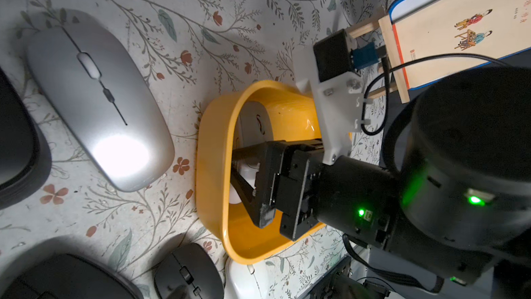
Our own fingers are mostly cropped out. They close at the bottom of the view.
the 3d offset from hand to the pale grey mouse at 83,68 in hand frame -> 4.3 inches left, 3.0 inches up, 3.4 inches forward.
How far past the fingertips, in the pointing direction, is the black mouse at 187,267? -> Approximately 3.6 inches.
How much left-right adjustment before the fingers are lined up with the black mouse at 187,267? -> 2.9 inches left.
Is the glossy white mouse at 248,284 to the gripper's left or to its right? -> Left.
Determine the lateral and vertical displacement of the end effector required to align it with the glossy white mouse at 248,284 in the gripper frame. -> 0.7 inches left, 6.2 inches down.
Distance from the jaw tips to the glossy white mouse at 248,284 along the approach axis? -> Approximately 4.9 inches.
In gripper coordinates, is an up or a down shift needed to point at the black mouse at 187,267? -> Down.
